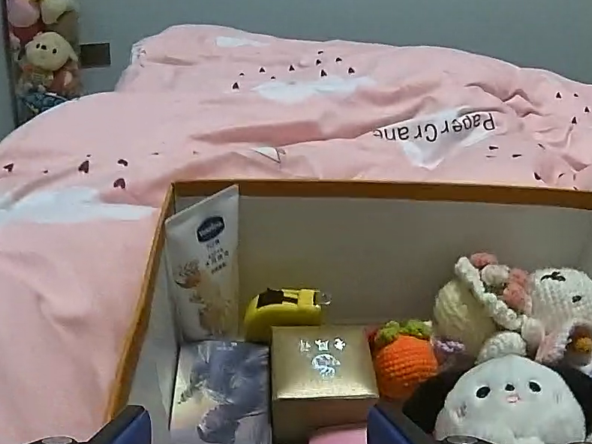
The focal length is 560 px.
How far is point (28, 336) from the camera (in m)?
0.257
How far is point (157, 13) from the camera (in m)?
1.849
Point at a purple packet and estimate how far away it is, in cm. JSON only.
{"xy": [220, 394], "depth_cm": 32.4}
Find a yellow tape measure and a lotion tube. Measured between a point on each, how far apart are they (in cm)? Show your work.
Yellow tape measure: at (286, 308), depth ≈ 34.7 cm
Lotion tube: at (205, 263), depth ≈ 33.8 cm
Gap in the image plane ≈ 5.6 cm
Depth gap = 34.7 - 33.8 = 0.9 cm
Straight-line distance = √(gap in the image plane² + depth gap²) = √(5.6² + 0.9²) = 5.7 cm
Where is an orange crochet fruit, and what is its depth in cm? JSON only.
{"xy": [403, 357], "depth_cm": 33.1}
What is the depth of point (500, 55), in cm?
182.3
